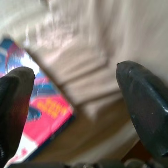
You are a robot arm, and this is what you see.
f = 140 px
What's the z-distance of the book at pixel column 39, row 105 from the camera? Reply in plain English.
=> Close to 14.7 cm.
what depth is point column 31, row 128 at
Reply in plain English.
=> Approximately 13.9 cm.
Please compare point column 104, row 46 and point column 48, row 53 and say which is nearer to the camera. Reply in plain English.
=> Point column 104, row 46 is the nearer one.
